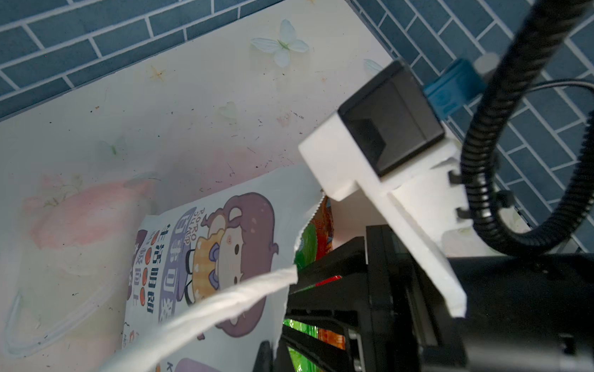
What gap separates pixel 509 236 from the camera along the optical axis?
11.1cm

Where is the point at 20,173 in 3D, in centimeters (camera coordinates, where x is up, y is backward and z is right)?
(1.9, -30.6, -40.3)

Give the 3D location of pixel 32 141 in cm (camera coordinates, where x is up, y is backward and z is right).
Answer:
(6.4, -32.5, -39.8)

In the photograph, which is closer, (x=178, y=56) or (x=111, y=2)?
(x=111, y=2)

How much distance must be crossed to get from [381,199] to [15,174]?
48.7 centimetres

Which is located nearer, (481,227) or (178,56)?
(481,227)

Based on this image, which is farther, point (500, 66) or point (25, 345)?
point (25, 345)

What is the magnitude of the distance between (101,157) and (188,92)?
0.175m

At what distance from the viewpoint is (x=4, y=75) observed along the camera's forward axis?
31.0cm

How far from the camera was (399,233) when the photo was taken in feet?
0.320

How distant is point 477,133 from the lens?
0.311 feet

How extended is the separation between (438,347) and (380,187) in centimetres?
5.5

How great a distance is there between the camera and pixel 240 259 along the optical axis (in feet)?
0.419

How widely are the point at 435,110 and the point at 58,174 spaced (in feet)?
1.520

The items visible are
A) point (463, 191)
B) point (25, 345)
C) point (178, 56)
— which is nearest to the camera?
point (463, 191)

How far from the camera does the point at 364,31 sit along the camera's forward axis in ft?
1.982

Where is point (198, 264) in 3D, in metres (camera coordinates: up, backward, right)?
(-0.051, -0.153, -0.068)

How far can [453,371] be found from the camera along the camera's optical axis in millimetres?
77

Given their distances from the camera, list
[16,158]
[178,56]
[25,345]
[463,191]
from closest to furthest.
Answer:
[463,191]
[25,345]
[16,158]
[178,56]

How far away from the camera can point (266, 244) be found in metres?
0.119

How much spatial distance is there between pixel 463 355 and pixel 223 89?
18.44 inches

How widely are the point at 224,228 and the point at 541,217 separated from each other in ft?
2.404

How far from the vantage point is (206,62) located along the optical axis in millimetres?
455
